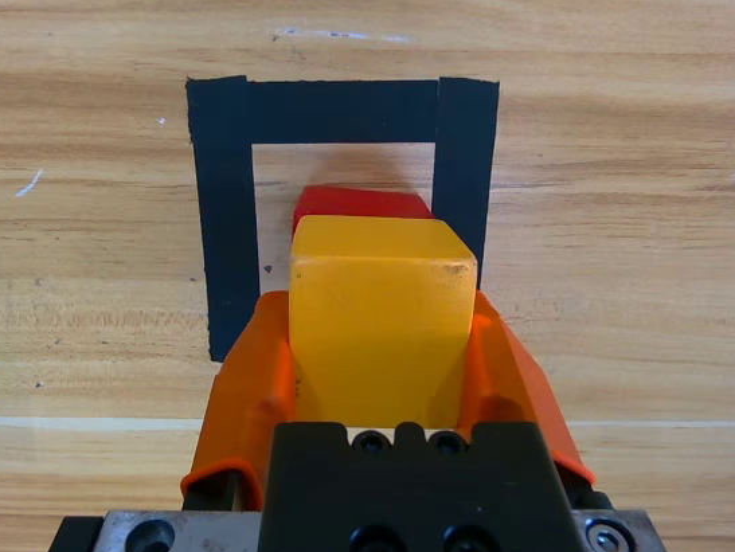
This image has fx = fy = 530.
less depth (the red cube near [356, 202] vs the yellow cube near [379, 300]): The yellow cube
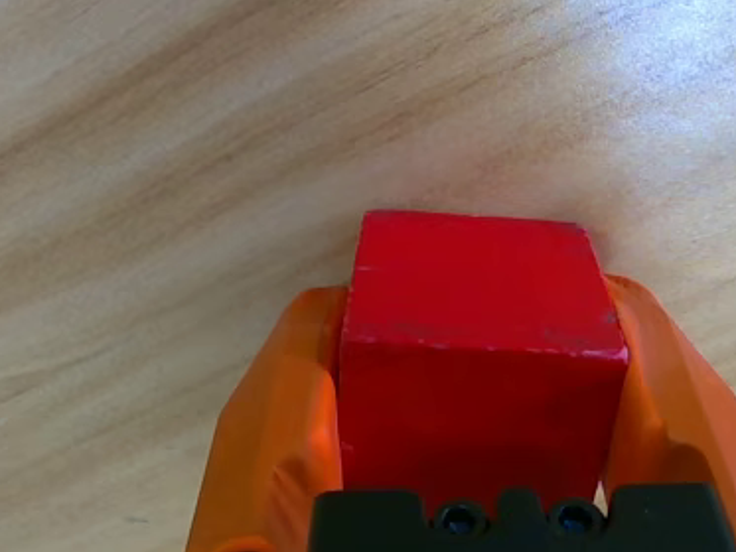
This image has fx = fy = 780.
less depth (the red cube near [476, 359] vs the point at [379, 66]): The red cube near [476, 359]
